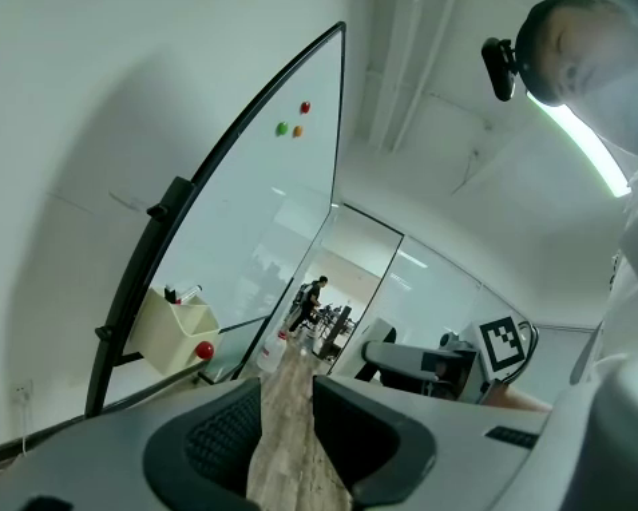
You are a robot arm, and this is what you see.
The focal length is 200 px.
Measured from the camera, the box at (x=169, y=335) is 22.4 cm away.
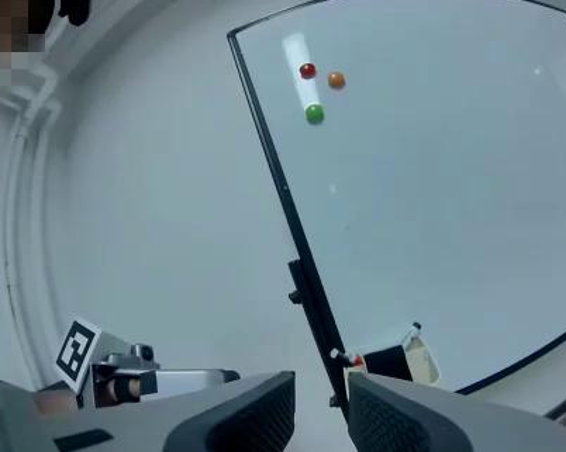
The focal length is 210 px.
Measured from the camera, the box at (x=420, y=359) is 20.8 cm away.
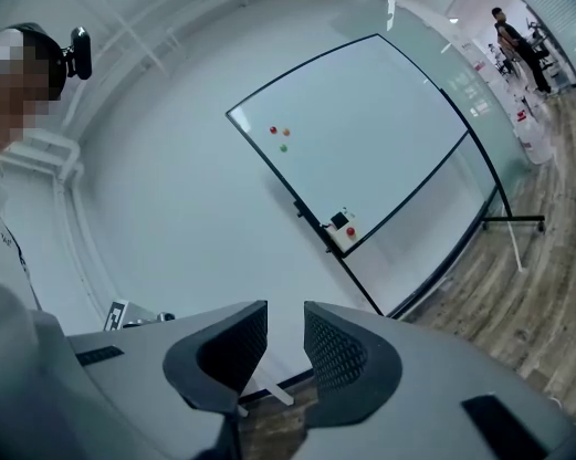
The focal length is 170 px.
Measured from the camera, the spot at pixel (x=292, y=117) is 68.0 cm away.
